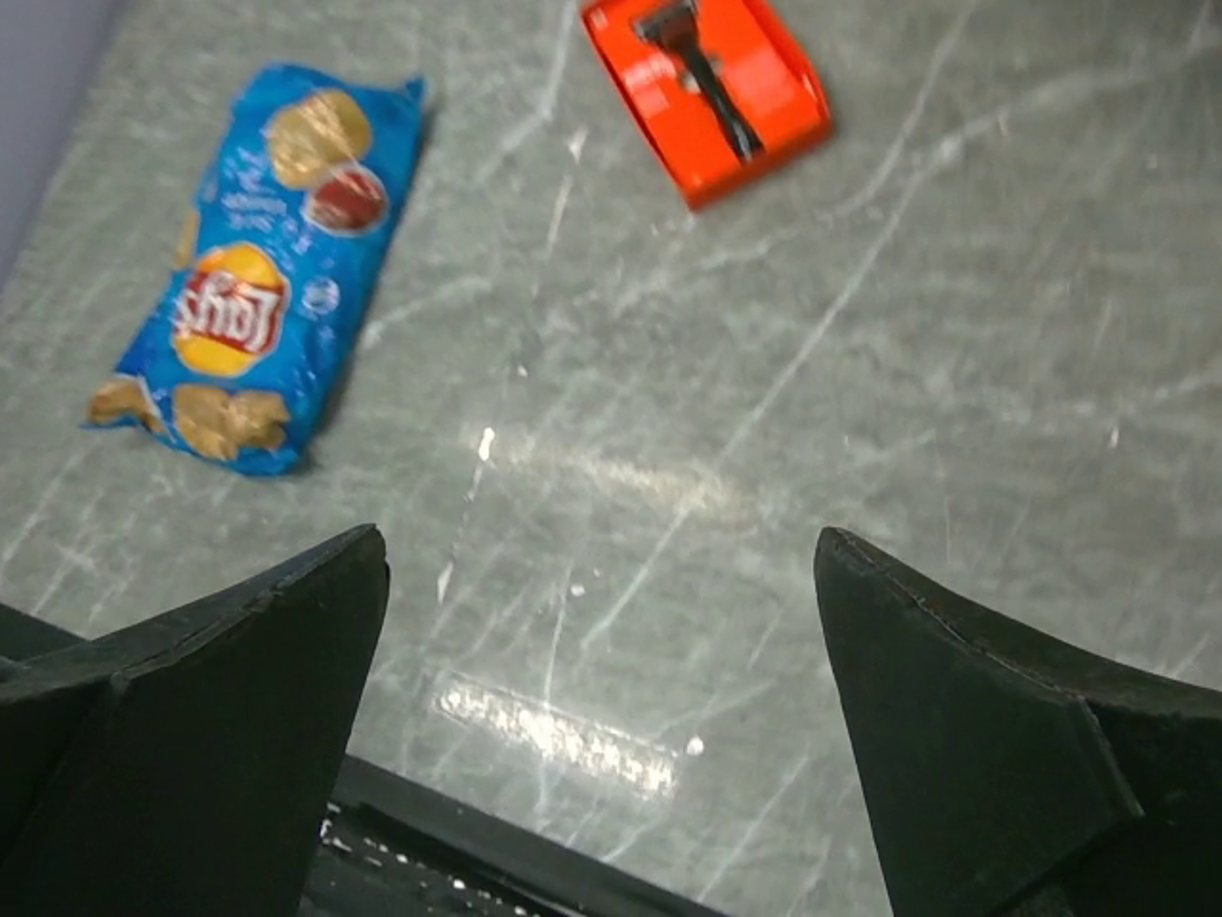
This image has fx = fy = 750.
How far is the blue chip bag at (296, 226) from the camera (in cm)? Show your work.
Physical span ≈ 27.7 cm
Edge pixels: (187, 451), (364, 87)
Span in pixels = √((364 - 187)² + (451 - 87)²) = 405 px
Depth = focal length · physical span / span in pixels = 750 · 27.7 / 405 = 51.3 cm
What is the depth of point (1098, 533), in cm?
36.2
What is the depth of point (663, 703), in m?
0.405
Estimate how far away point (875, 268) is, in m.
0.424
